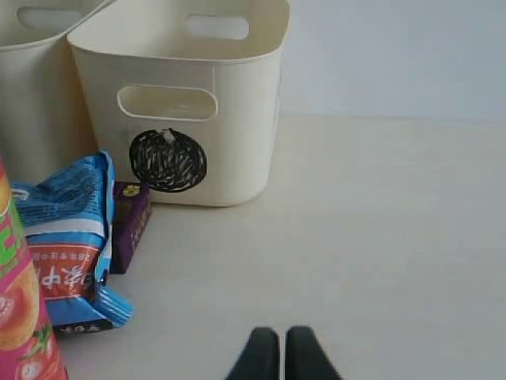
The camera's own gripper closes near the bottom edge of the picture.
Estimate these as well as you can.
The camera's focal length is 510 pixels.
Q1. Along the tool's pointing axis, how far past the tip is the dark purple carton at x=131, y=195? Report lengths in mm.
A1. 313

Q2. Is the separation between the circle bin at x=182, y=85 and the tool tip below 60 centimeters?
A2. yep

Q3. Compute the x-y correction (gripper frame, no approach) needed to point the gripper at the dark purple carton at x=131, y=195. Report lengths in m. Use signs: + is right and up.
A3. (-0.129, -0.055)

